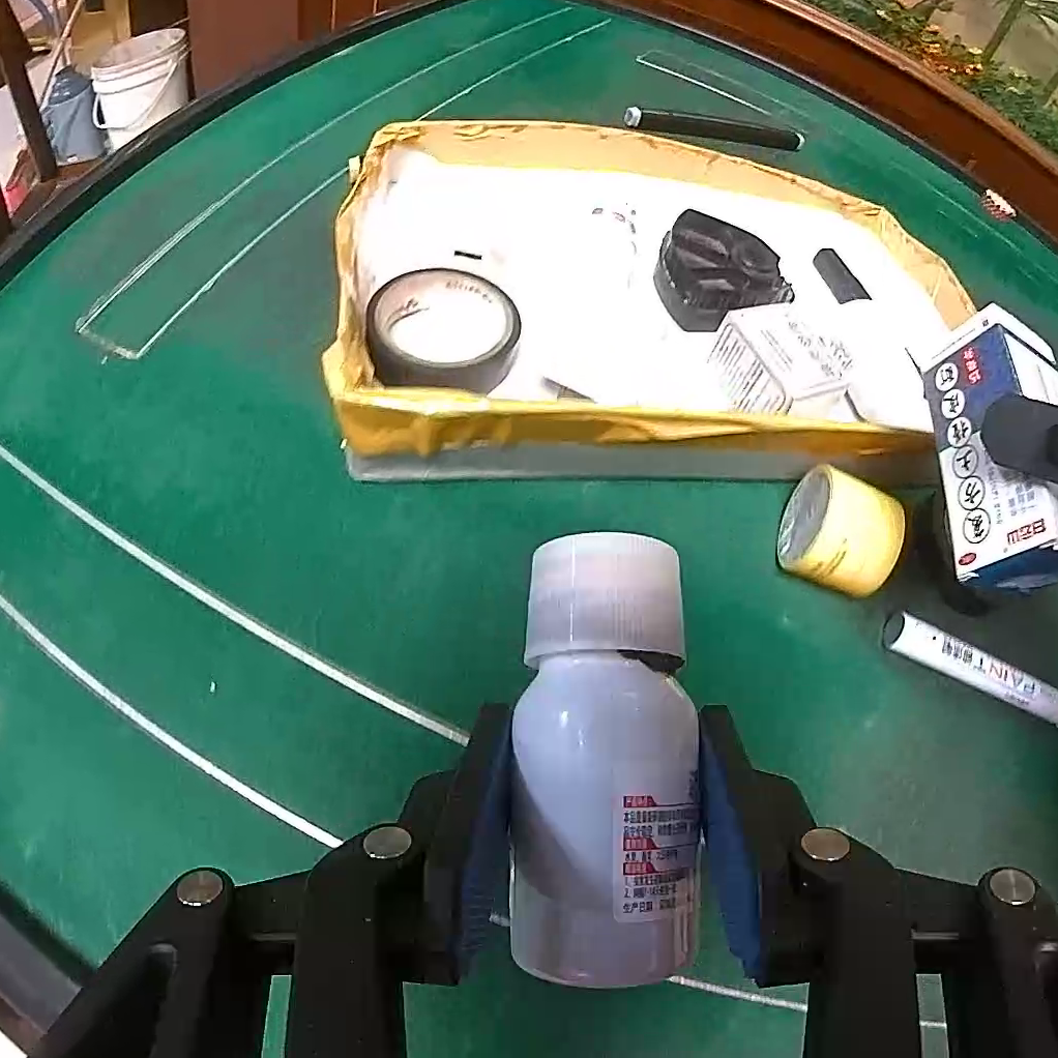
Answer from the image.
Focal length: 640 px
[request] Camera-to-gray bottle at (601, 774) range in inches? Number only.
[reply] 3.7
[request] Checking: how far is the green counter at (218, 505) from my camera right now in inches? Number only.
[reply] 7.3
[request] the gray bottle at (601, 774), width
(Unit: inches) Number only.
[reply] 1.2
